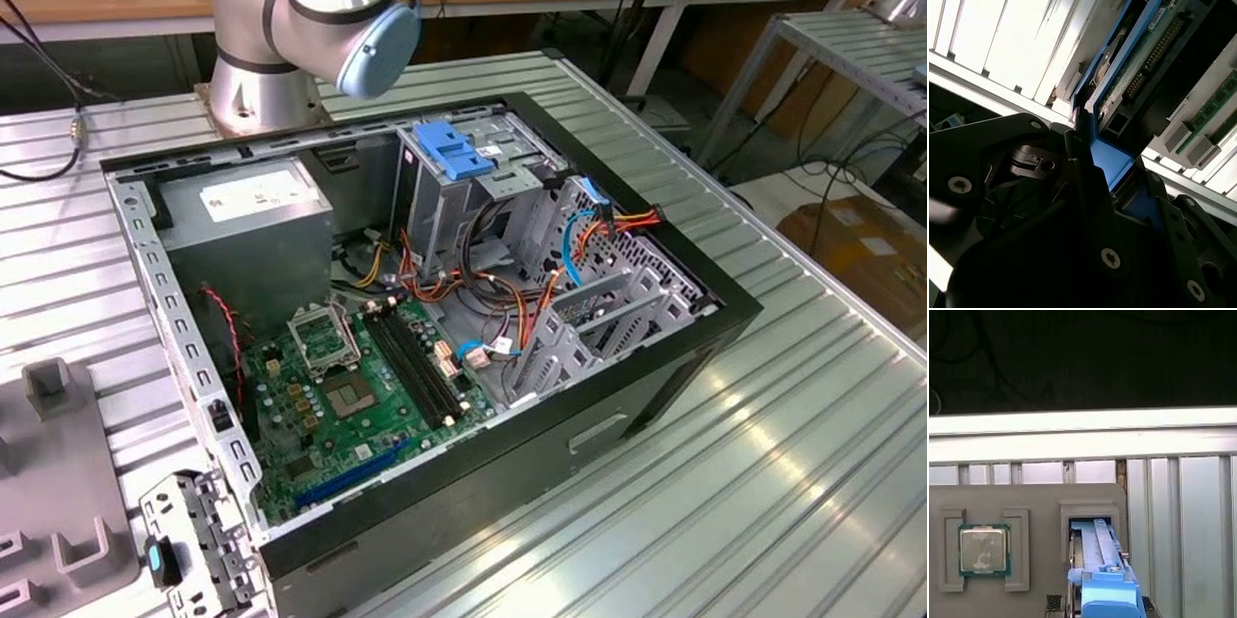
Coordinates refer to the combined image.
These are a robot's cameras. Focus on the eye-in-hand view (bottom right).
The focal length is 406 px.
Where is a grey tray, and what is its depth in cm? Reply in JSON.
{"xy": [1038, 504], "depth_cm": 29.9}
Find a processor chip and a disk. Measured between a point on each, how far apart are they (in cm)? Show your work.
Processor chip: pixel (983, 549), depth: about 28.6 cm
Disk: pixel (1107, 609), depth: about 12.7 cm
Difference across the image: about 7.8 cm
Depth difference = 28.6 - 12.7 = 15.9 cm
Distance = sqrt(difference across the image^2 + depth difference^2) = sqrt(7.8^2 + 15.9^2) = 17.7 cm
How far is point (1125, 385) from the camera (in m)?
1.13
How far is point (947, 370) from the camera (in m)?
1.13
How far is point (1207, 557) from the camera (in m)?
0.31
